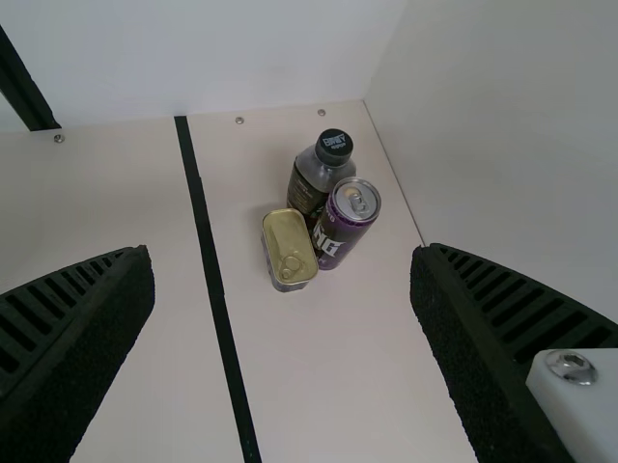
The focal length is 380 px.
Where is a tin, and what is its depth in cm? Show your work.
Pixel: (288, 247)
Endpoints: (279, 210), (298, 284)
Span in the image = sqrt((298 - 279)^2 + (284 - 210)^2) = 76 px
True span: about 10.1 cm
Distance from the camera = focal length * true span / span in the image = 380 * 10.1 / 76 = 50.5 cm
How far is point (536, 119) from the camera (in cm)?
36.7
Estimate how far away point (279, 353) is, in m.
0.467
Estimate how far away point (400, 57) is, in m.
0.553
